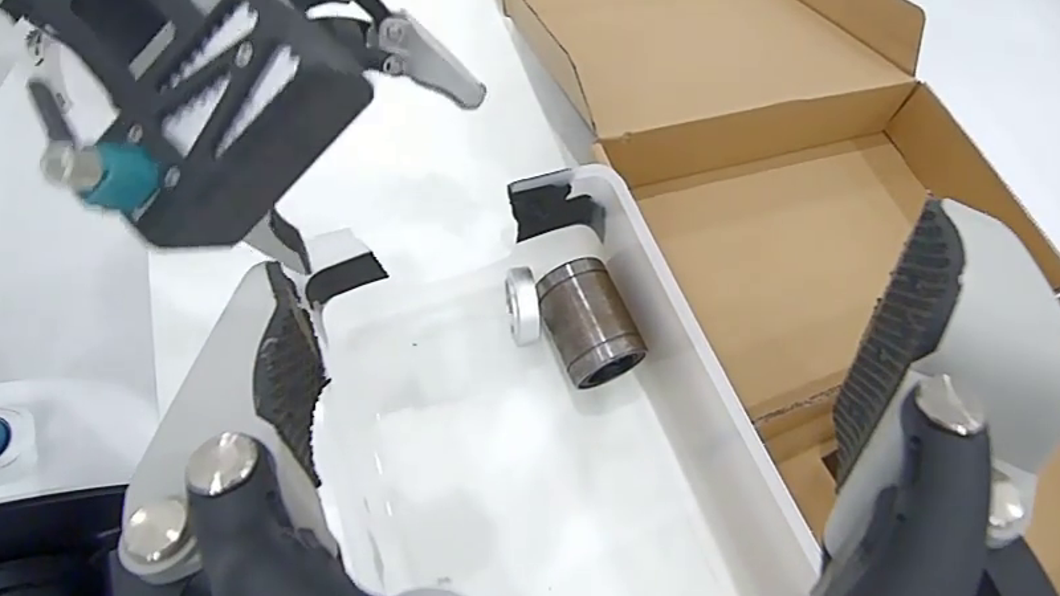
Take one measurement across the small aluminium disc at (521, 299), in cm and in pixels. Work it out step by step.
Actual size ≈ 4.9 cm
Edge pixels: (519, 266), (525, 344)
Size in the image = sqrt((525 - 519)^2 + (344 - 266)^2) = 78 px
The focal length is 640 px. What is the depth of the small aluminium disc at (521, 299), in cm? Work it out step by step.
Depth = focal length * actual size / size in the image = 640 * 4.9 / 78 = 40.2 cm
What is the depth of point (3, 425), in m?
0.58
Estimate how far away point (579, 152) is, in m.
0.52
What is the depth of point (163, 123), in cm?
15.8
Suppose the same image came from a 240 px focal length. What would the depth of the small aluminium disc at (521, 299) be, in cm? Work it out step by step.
Depth = focal length * actual size / size in the image = 240 * 4.9 / 78 = 15.1 cm
